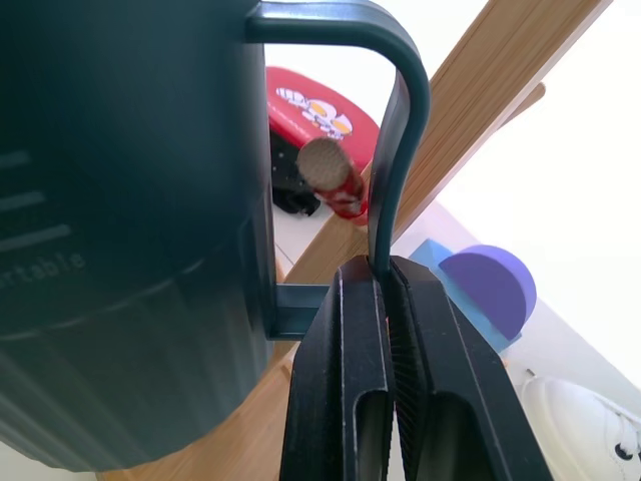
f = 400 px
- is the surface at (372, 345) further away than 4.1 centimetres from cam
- Yes
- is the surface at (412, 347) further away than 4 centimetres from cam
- Yes
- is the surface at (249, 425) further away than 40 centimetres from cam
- No
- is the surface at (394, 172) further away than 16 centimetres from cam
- No
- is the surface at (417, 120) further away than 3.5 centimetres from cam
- Yes
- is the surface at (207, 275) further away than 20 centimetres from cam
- No
